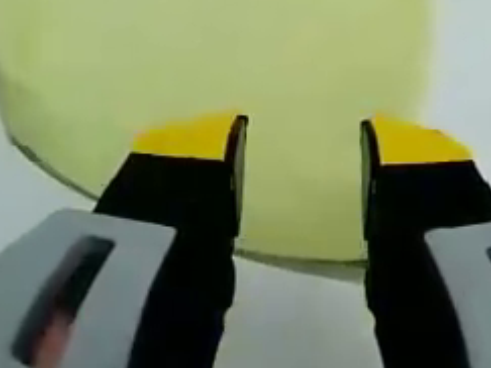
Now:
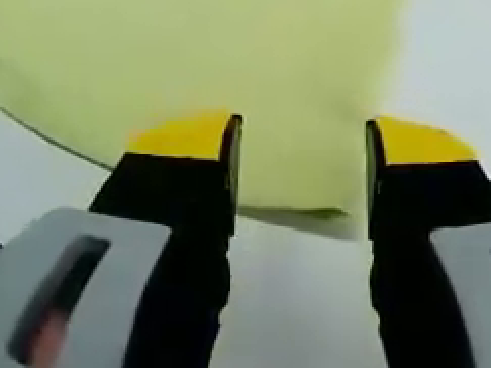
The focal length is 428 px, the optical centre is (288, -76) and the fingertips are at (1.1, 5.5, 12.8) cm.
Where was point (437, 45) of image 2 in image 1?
[469, 66]
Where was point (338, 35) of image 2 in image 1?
[364, 58]
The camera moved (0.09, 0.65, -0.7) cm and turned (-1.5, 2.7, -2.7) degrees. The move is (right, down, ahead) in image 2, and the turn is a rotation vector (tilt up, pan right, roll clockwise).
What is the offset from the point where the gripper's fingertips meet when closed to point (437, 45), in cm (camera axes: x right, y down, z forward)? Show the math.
In image 1: (469, 66)
Lens distortion: too large to triangulate
Depth: about 18.5 cm
Right of the camera: about 6.9 cm
Down from the camera: about 5.6 cm
From the fingertips = (right, down, depth) - fingertips = (6.9, 5.6, 18.5) - (1.1, 5.5, 12.8) = (5.8, 0.1, 5.7) cm
Would the fingertips close on that exact spot? no
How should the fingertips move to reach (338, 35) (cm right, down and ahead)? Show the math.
In image 1: (364, 58)
Lens distortion: too large to triangulate
Depth: about 20.1 cm
Right of the camera = (x - centre x) * depth / focal length = (338 - 288) * 20.1 / 428 = 2.3 cm
Down from the camera = (y - centre y) * depth / focal length = (35 - (-76)) * 20.1 / 428 = 5.2 cm
From the fingertips = (right, down, depth) - fingertips = (2.3, 5.2, 20.1) - (1.1, 5.5, 12.8) = (1.2, -0.3, 7.3) cm
Would the fingertips close on that exact spot? no
